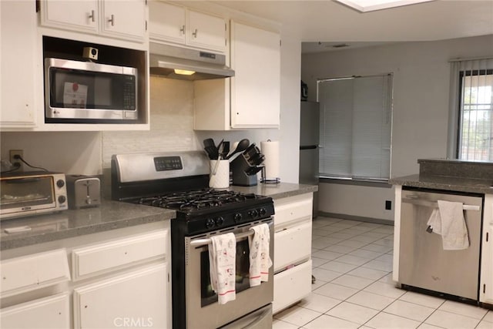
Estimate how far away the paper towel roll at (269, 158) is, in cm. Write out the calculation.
Endpoints: (269, 140), (271, 180)
Physical size ~ 32.6 cm
Size in the image = sqrt((271 - 269)**2 + (180 - 140)**2) = 40 px
Focal length ~ 440 px
Depth = focal length * physical size / size in the image = 440 * 32.6 / 40 = 358.6 cm
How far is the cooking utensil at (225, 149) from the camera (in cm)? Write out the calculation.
Endpoints: (226, 140), (225, 158)
Physical size ~ 14.0 cm
Size in the image = sqrt((226 - 225)**2 + (158 - 140)**2) = 18 px
Depth = focal length * physical size / size in the image = 440 * 14.0 / 18 = 342.2 cm
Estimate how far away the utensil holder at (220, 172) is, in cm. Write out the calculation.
Endpoints: (218, 159), (218, 189)
Physical size ~ 21.5 cm
Size in the image = 189 - 159 = 30 px
Depth = focal length * physical size / size in the image = 440 * 21.5 / 30 = 315.3 cm
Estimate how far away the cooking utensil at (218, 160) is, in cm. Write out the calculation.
Endpoints: (223, 140), (213, 175)
Physical size ~ 26.7 cm
Size in the image = sqrt((223 - 213)**2 + (175 - 140)**2) = 36 px
Depth = focal length * physical size / size in the image = 440 * 26.7 / 36 = 326.3 cm
